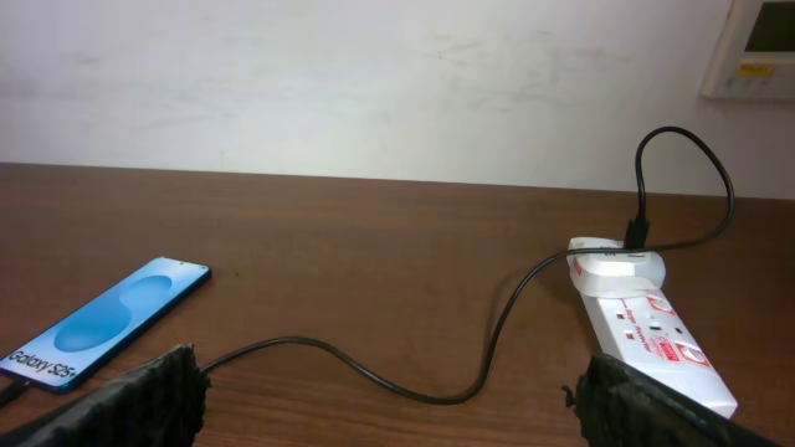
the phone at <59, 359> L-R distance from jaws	25.7 cm left
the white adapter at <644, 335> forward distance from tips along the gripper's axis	16.9 cm
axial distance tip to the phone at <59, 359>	16.0 cm
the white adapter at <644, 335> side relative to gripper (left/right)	right
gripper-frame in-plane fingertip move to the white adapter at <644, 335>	18.8 cm right and 13.2 cm down
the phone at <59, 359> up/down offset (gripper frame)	15.1 cm down
